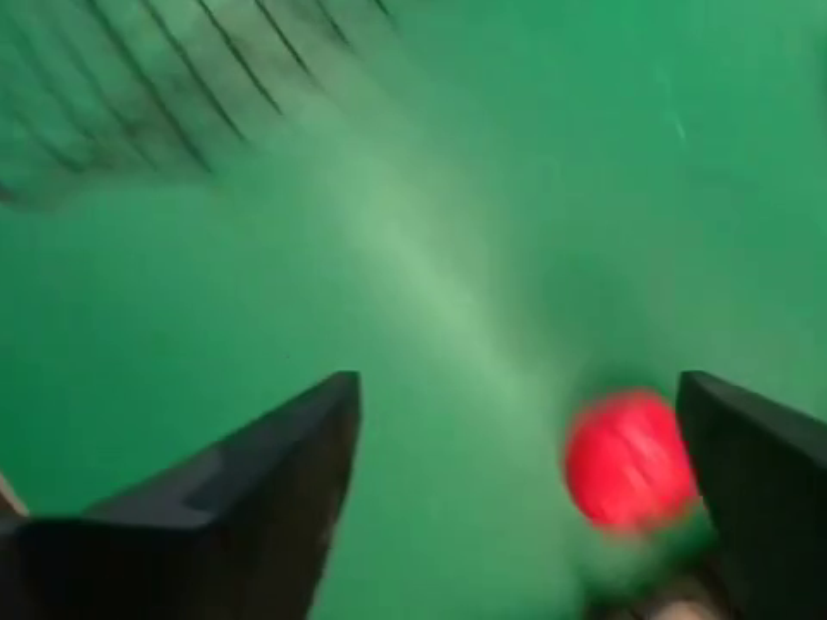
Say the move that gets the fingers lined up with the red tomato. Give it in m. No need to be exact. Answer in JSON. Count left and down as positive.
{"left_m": -0.06, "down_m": 0.11}
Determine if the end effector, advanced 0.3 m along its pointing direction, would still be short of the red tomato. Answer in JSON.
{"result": false}
